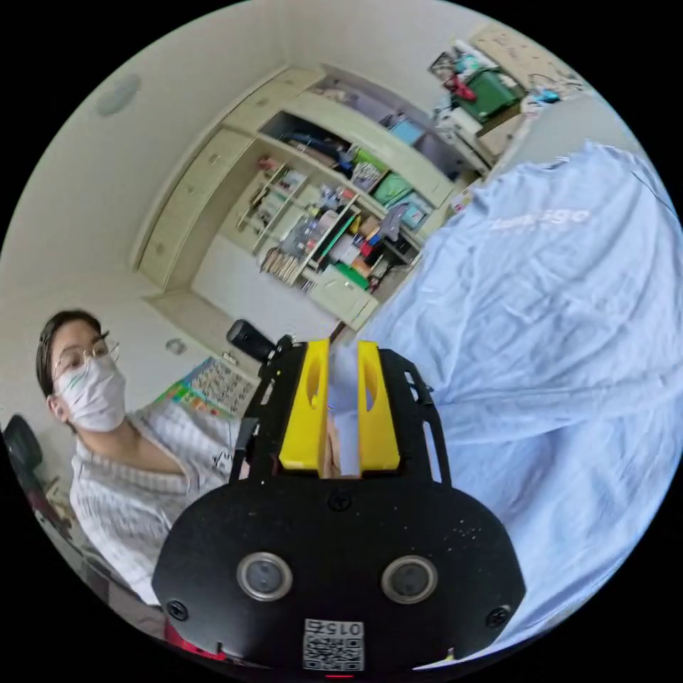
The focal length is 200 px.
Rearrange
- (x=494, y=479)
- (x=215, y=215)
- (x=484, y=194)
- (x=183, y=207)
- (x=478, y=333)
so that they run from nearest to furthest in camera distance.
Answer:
(x=494, y=479) < (x=478, y=333) < (x=484, y=194) < (x=183, y=207) < (x=215, y=215)

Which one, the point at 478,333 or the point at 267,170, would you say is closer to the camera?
the point at 478,333

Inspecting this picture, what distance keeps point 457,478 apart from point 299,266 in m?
2.28

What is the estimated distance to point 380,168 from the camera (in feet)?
5.75

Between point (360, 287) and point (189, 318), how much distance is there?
2215mm

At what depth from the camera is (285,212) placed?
7.560ft

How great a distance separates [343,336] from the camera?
2.81m

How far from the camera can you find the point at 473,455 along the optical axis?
143mm

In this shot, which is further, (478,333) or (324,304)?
(324,304)

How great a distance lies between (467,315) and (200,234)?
10.120 ft

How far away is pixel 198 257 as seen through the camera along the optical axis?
2.36m

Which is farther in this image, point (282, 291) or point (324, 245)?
point (282, 291)

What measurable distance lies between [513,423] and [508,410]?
0.047 feet

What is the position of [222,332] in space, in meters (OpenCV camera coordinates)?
(-1.555, -0.160, 2.357)

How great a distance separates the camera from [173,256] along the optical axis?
1.84 m

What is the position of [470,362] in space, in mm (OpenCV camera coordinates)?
(158, 21, 213)

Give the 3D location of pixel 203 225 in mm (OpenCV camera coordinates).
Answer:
(-1799, -1567, 1982)

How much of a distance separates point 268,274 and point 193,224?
48.69 inches

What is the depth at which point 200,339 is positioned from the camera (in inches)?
77.90

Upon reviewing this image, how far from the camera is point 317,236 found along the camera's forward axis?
208.5 centimetres

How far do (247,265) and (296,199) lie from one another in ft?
3.75

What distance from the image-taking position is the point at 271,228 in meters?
2.34

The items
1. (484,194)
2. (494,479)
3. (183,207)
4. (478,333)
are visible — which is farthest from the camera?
(183,207)
